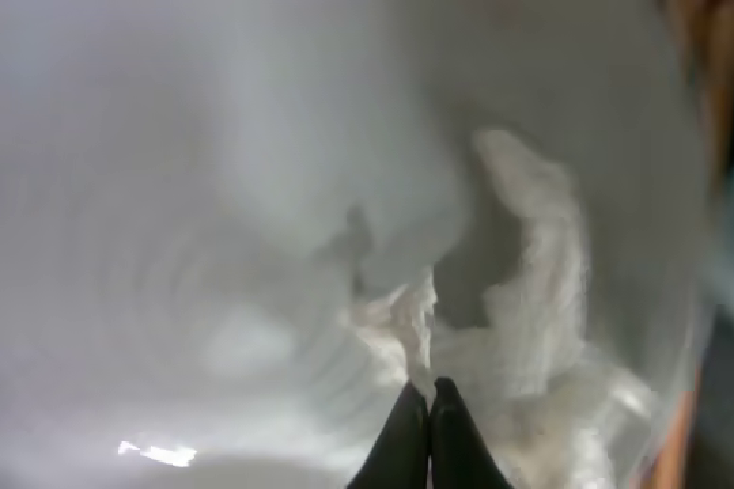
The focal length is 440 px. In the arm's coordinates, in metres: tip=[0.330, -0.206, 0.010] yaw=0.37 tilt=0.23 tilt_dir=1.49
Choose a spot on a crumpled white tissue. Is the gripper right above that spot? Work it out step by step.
Crumpled white tissue: pixel (534, 299)
Where the gripper would land: (425, 376)
Offset right in the image ≈ 0.026 m
Offset up in the image ≈ 0.019 m
Image right, in the arm's axes = (cos(yaw), sin(yaw)) = (cos(0.37), sin(0.37)) = (0.932, 0.362)
Image up, in the arm's axes = (-sin(yaw), cos(yaw)) = (-0.362, 0.932)
Move = offset right * image right + offset up * image up = 0.026 * (0.932, 0.362) + 0.019 * (-0.362, 0.932) = (0.017, 0.027) m
New position = tip + move = (0.330, -0.206) + (0.017, 0.027) = (0.347, -0.179) m
Distance to move = sqrt(0.017^2 + 0.027^2) = 0.032 m
Lined up (within 0.02 m)? 0.032 >= 0.02, so no
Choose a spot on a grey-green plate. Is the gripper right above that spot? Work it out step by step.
Grey-green plate: pixel (189, 204)
Where the gripper would land: (425, 376)
Offset right in the image ≈ -0.050 m
Offset up in the image ≈ 0.042 m
Image right, in the arm's axes = (cos(yaw), sin(yaw)) = (cos(0.37), sin(0.37)) = (0.932, 0.362)
Image up, in the arm's axes = (-sin(yaw), cos(yaw)) = (-0.362, 0.932)
Move = offset right * image right + offset up * image up = -0.050 * (0.932, 0.362) + 0.042 * (-0.362, 0.932) = (-0.062, 0.021) m
New position = tip + move = (0.330, -0.206) + (-0.062, 0.021) = (0.268, -0.185) m
Distance to move = sqrt((-0.062)^2 + 0.021^2) = 0.065 m
Lined up (within 0.02 m)? 0.065 >= 0.02, so no
